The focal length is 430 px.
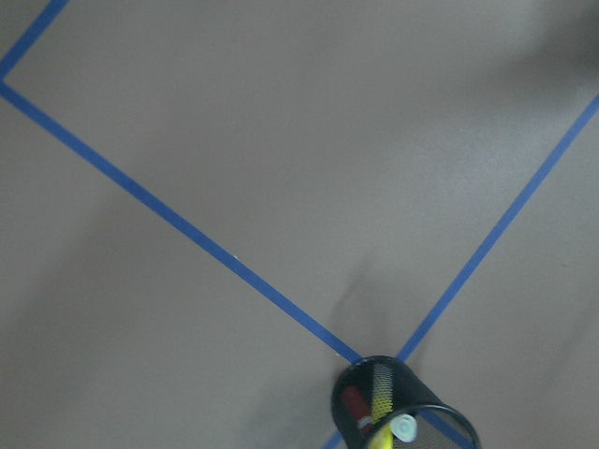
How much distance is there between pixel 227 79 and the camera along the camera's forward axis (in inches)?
13.82

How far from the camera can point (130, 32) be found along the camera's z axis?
0.338 m

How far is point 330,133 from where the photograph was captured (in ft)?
1.201

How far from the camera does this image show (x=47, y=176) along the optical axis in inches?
13.26

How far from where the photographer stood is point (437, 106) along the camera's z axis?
377mm

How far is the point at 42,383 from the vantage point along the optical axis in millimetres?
348

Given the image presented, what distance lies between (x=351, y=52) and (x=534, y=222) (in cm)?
22.6

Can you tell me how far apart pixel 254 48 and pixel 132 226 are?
0.573 feet

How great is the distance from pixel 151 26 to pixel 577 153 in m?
0.389

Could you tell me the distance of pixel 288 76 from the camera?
358mm

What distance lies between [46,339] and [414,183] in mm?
329

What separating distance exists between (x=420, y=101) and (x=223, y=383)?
11.59 inches

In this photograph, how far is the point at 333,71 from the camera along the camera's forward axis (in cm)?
36.3

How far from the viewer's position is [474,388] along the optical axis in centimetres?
40.2

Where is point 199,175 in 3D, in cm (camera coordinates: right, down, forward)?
(-8.1, -4.1, 35.3)

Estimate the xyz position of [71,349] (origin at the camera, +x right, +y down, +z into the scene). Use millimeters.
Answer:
(-183, 99, 349)

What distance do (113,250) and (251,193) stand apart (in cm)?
11.9

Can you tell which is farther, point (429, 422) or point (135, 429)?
point (429, 422)

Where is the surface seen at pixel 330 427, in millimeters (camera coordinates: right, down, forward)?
(28, 178, 384)

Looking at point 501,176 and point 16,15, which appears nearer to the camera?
point 16,15
